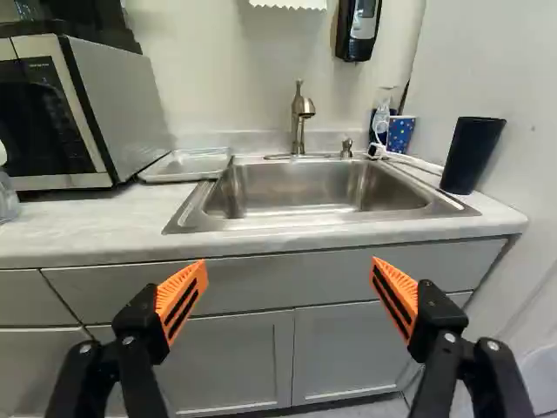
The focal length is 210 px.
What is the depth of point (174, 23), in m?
0.653
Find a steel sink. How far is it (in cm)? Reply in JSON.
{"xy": [300, 187], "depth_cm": 80.8}
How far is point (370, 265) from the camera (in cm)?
42.2
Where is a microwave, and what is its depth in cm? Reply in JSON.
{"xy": [120, 104], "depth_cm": 50.6}
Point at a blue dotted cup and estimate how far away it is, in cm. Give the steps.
Location: (400, 134)
Edge pixels: (388, 132), (411, 135)
Span in the image = sqrt((411 - 388)**2 + (135 - 132)**2) = 23 px
Physical span ~ 7.9 cm
Distance from the camera = focal length * physical span / span in the image = 210 * 7.9 / 23 = 72.1 cm
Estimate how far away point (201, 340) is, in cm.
48.0
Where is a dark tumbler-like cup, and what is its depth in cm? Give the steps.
Location: (469, 158)
Edge pixels: (460, 194), (482, 118)
Span in the image = sqrt((482 - 460)**2 + (194 - 118)**2) = 79 px
Physical span ~ 17.0 cm
Distance from the camera = focal length * physical span / span in the image = 210 * 17.0 / 79 = 45.2 cm
